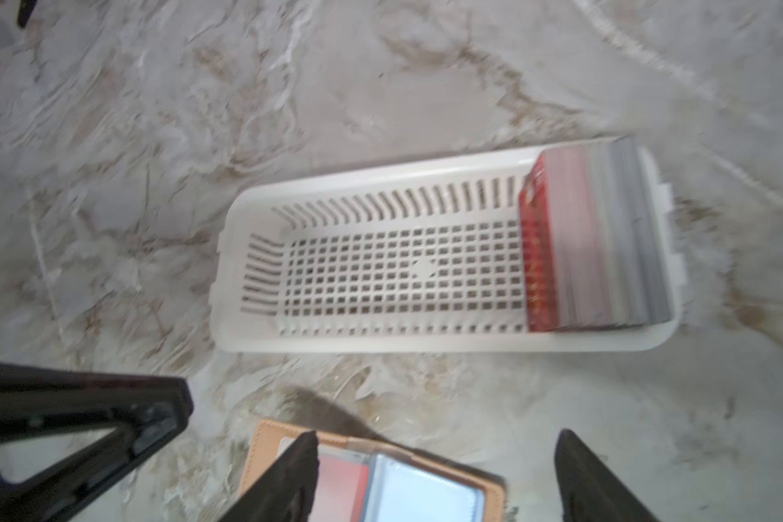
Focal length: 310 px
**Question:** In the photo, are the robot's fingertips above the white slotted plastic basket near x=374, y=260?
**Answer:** no

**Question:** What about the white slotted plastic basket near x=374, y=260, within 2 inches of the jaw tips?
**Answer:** no

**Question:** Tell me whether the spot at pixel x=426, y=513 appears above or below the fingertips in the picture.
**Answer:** below

